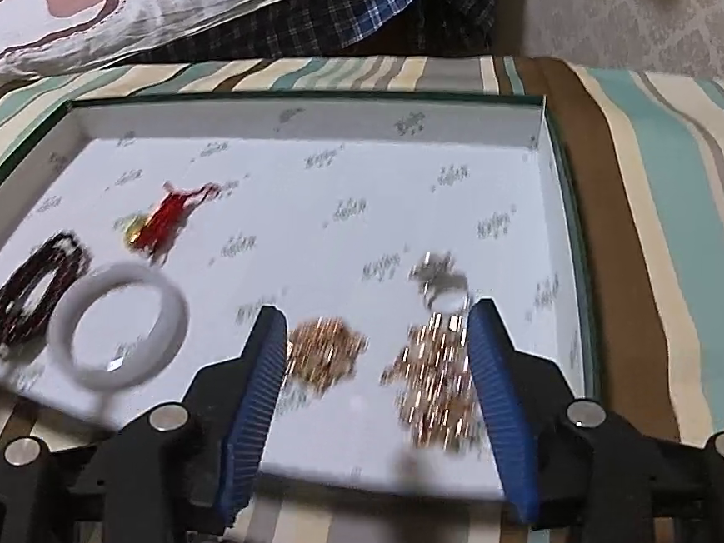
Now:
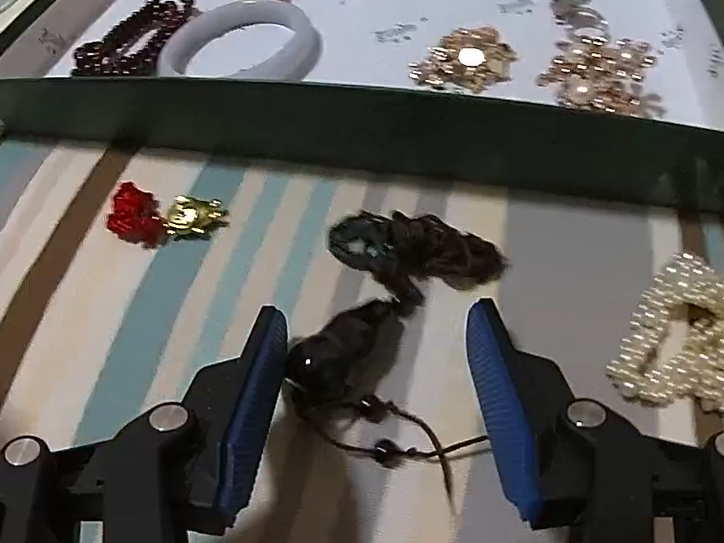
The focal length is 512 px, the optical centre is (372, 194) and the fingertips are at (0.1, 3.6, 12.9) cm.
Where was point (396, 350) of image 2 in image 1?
out of view
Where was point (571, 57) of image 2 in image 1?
[417, 354]
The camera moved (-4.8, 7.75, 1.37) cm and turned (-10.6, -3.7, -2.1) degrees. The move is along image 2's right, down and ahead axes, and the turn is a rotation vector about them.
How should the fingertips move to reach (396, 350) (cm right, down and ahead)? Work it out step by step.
In image 1: out of view, so can't triangulate
Estimated depth ≈ 12.6 cm
Right of the camera ≈ 0.6 cm
Down from the camera ≈ 4.0 cm
From the fingertips = (right, down, depth) - fingertips = (0.6, 4.0, 12.6) - (0.1, 3.6, 12.9) = (0.5, 0.4, -0.3) cm
If I closed now, would that point be between the fingertips? yes
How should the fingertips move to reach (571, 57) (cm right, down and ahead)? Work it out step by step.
In image 1: (417, 354)
Lens distortion: too large to triangulate
Estimated depth ≈ 17.7 cm
Right of the camera ≈ 7.5 cm
Down from the camera ≈ -5.2 cm
From the fingertips = (right, down, depth) - fingertips = (7.5, -5.2, 17.7) - (0.1, 3.6, 12.9) = (7.4, -8.8, 4.8) cm
If I closed now, would that point be between the fingertips? no
